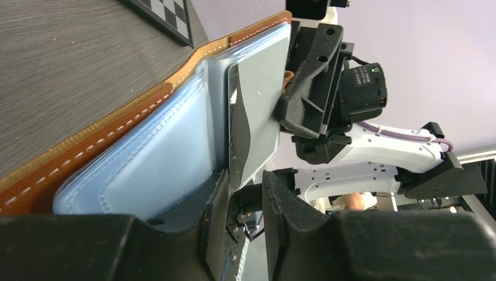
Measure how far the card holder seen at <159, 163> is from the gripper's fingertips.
64 mm
